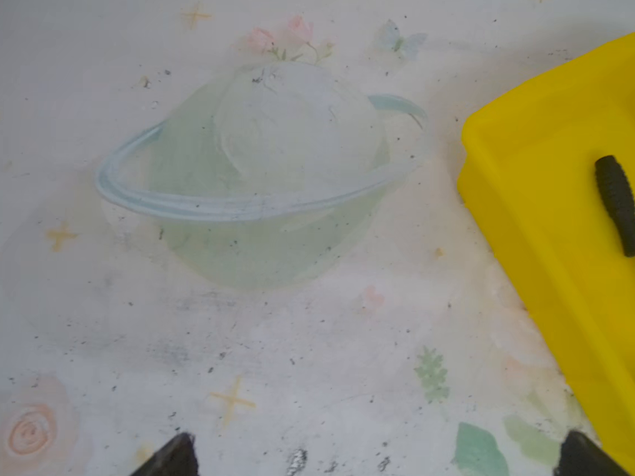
Query: Compute the depth of the point at x=140, y=71 in camera coordinates.
A: 371 mm
B: 123 mm
C: 71 mm
D: 213 mm
Result: A
Query: how far away is the point at x=103, y=277 from the camera in this shot
A: 316 mm
B: 146 mm
Result: A
Query: I'd like the distance from the camera to the point at x=578, y=379.
A: 452 mm
B: 212 mm
Result: B
Query: Work out how much farther the point at x=85, y=109 lies from the camera than the point at x=579, y=42 does.
A: 61 mm
B: 103 mm
Result: A
